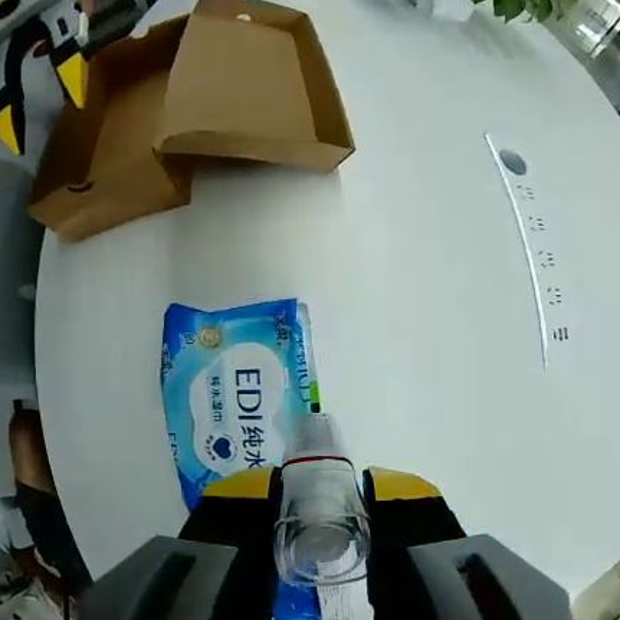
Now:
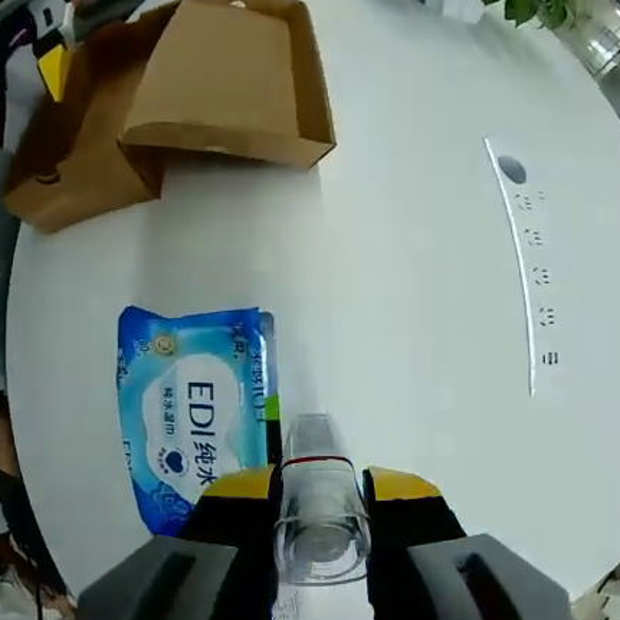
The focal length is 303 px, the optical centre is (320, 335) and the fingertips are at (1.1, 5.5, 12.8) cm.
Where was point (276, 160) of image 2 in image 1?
[297, 164]
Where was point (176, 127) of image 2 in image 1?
[209, 135]
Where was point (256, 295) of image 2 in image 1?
[286, 290]
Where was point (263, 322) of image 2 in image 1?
[300, 313]
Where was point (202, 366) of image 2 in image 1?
[248, 353]
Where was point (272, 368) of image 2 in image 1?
[311, 355]
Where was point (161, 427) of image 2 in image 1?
[209, 416]
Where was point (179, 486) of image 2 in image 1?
[227, 472]
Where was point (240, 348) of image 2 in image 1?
[284, 336]
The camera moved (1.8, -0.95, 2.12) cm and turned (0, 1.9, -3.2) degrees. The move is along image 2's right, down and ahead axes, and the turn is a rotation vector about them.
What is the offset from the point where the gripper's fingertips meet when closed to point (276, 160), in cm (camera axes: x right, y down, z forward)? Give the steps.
Match in image 1: (297, 164)
Lens distortion: too large to triangulate
Depth ≈ 20.9 cm
Right of the camera ≈ -3.5 cm
Down from the camera ≈ -13.9 cm
Offset = (right, down, depth) - fingertips = (-3.5, -13.9, 20.9) - (1.1, 5.5, 12.8) = (-4.6, -19.4, 8.1) cm
Is that point where the fingertips would close? no
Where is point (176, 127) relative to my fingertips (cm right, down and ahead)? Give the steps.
Match in image 1: (209, 135)
Lens distortion: too large to triangulate
Depth ≈ 14.6 cm
Right of the camera ≈ -9.4 cm
Down from the camera ≈ -13.5 cm
Offset = (right, down, depth) - fingertips = (-9.4, -13.5, 14.6) - (1.1, 5.5, 12.8) = (-10.5, -19.0, 1.8) cm
Is that point where the fingertips would close? no
